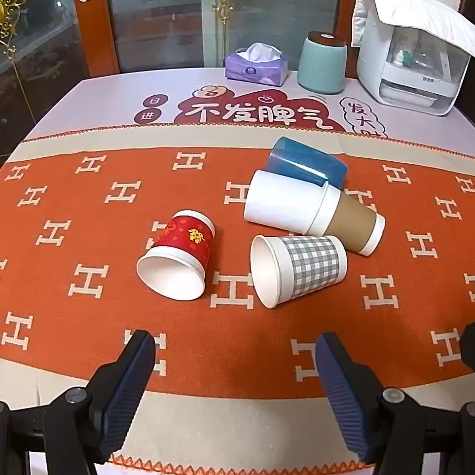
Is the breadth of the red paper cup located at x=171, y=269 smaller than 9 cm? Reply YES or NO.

YES

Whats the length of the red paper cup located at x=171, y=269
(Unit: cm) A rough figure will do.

10 cm

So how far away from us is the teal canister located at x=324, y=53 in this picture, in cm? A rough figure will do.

55 cm

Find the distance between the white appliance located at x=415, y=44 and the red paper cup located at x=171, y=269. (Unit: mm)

741 mm

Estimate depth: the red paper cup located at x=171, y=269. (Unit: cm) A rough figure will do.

31 cm

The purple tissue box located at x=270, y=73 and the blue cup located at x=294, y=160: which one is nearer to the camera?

the blue cup

